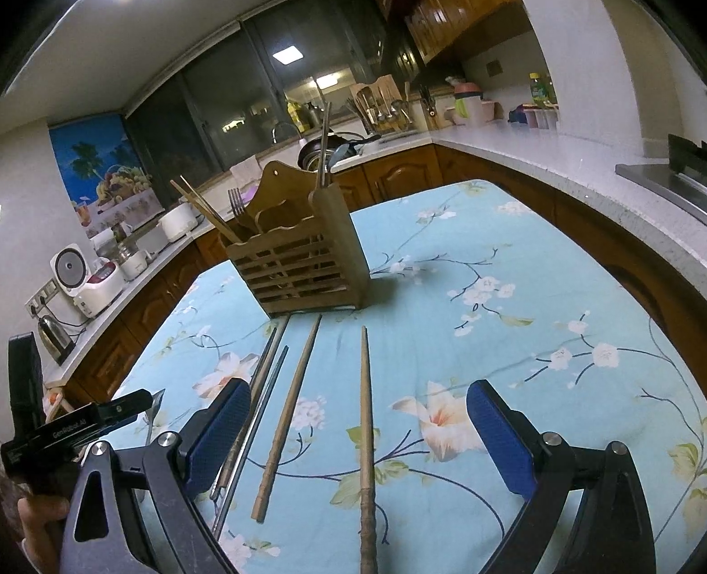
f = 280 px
Say which is more distant from the camera: point (194, 230) or the slatted wooden utensil holder near (306, 273).
Point (194, 230).
Of point (337, 304) and point (286, 102), which is a longer way from the camera?
Point (286, 102).
So how far away from us is point (434, 127) in this picture?
About 140.6 cm.
Estimate the true distance between the slatted wooden utensil holder near (306, 273) and point (194, 230).
About 175.3 cm.
From the camera, how far is point (577, 242)?
About 33.8 cm.
